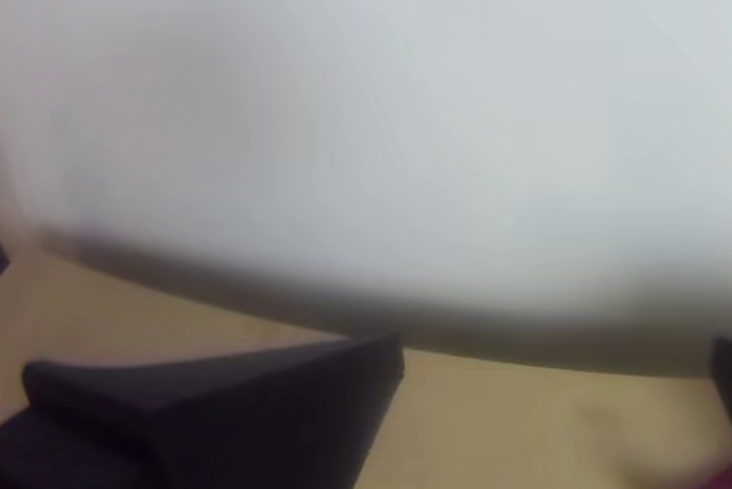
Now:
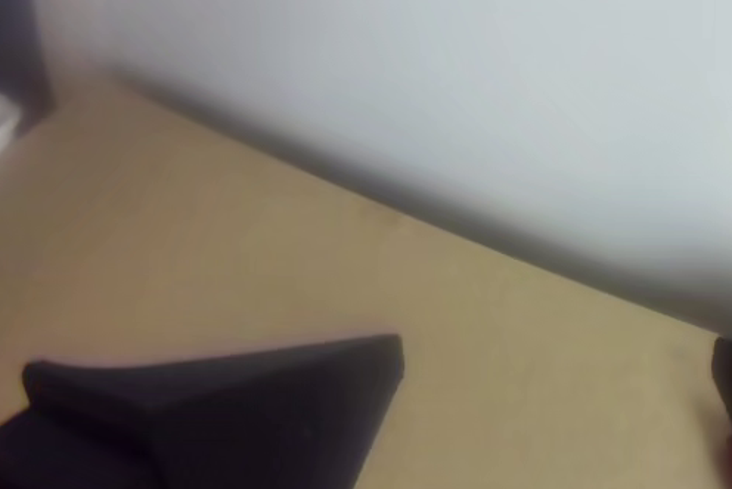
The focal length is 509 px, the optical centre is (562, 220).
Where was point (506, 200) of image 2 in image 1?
[400, 275]
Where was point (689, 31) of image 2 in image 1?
[510, 38]
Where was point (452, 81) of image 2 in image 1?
[302, 169]
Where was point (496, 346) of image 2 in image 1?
[383, 452]
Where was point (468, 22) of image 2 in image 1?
[294, 104]
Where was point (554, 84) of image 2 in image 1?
[394, 144]
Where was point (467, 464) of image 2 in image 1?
out of view
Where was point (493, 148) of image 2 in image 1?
[365, 226]
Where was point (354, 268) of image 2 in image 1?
hidden
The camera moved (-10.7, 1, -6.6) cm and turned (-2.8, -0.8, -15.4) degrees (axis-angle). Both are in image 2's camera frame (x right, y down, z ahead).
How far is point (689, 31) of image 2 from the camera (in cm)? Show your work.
In image 1: (510, 38)
Lens distortion: too large to triangulate
Depth by eye ~ 41.8 cm
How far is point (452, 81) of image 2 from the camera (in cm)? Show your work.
In image 1: (302, 169)
Lens distortion: too large to triangulate
Depth by eye ~ 51.7 cm
